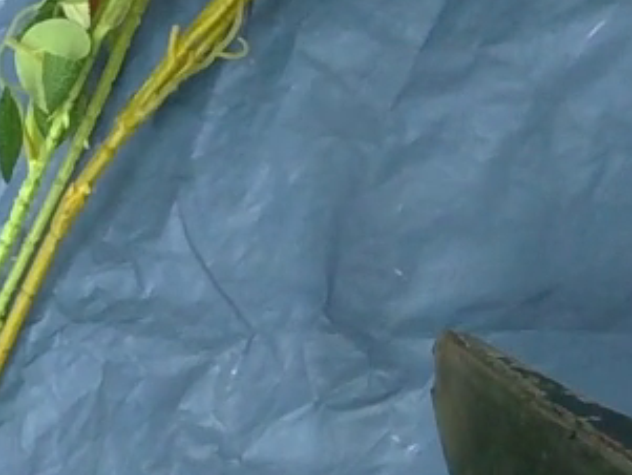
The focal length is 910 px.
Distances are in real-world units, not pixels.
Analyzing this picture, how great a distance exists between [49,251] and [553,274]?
0.162 m

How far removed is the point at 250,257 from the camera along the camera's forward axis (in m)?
0.294

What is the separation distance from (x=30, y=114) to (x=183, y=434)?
0.122 metres

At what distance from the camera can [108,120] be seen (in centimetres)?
32.0

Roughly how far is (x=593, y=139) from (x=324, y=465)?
0.120 meters

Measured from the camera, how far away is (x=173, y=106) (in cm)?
31.1

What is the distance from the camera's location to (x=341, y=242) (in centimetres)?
28.2

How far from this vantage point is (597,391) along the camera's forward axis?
9.68 inches

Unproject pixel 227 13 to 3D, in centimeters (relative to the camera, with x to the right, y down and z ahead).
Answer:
(-2.8, -6.9, 27.9)

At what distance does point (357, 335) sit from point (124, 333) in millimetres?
87

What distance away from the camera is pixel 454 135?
0.272 metres

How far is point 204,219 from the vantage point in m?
0.303

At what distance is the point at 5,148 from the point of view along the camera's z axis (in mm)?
292

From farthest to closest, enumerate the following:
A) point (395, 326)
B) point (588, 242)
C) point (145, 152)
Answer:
point (145, 152)
point (395, 326)
point (588, 242)

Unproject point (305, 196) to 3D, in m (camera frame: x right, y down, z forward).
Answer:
(-0.005, -0.013, 0.288)

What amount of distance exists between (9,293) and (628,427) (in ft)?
0.835

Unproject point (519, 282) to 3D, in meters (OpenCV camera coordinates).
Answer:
(0.054, 0.012, 0.260)

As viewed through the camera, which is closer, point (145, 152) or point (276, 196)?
point (276, 196)

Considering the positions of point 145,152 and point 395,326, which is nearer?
point 395,326

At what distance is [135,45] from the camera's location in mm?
317

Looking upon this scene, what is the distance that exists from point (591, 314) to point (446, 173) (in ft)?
0.183

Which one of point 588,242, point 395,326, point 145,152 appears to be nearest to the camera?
point 588,242
